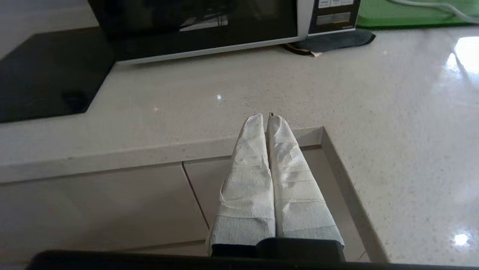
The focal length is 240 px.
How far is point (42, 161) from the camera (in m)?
0.344
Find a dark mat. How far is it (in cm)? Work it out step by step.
Pixel: (329, 39)
Edges: (291, 47), (375, 35)
Apparent size = √((375 - 291)² + (47 - 35)²) = 85 px
Physical size ≈ 18.2 cm
Depth = focal length · physical size / apparent size = 240 · 18.2 / 85 = 51.4 cm
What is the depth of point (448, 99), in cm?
36.1
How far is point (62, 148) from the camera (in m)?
0.361
